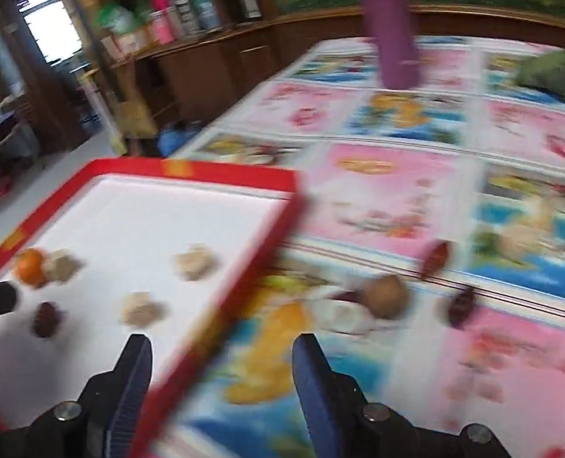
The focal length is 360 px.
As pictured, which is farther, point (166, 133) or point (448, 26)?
point (166, 133)

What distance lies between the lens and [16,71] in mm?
2662

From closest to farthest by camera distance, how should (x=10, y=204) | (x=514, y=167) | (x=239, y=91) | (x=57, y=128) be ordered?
(x=514, y=167)
(x=239, y=91)
(x=10, y=204)
(x=57, y=128)

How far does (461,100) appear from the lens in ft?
1.22

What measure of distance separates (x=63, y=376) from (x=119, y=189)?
22.0 centimetres

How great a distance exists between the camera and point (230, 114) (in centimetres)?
44.7

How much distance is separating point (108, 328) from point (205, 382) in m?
0.08

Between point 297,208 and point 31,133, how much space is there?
398.4 cm

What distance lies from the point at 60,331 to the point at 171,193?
0.529ft

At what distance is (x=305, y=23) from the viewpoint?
1.27 m

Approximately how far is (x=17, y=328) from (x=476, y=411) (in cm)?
32.0

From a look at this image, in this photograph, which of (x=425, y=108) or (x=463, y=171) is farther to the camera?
(x=425, y=108)

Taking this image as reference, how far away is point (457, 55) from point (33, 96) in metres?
3.86

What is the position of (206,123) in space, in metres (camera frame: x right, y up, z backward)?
(-0.364, 0.534, -1.730)

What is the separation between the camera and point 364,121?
372mm

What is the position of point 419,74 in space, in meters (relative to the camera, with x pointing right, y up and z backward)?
(0.184, 0.199, -0.415)

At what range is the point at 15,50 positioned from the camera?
97.40 inches

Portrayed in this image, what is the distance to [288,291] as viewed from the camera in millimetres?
221

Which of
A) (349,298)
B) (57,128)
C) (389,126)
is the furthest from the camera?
(57,128)

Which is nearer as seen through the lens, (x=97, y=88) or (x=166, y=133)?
(x=166, y=133)

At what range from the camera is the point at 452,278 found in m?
0.20

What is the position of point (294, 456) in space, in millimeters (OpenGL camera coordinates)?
(10, -103, -141)

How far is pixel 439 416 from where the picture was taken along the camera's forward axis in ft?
0.46
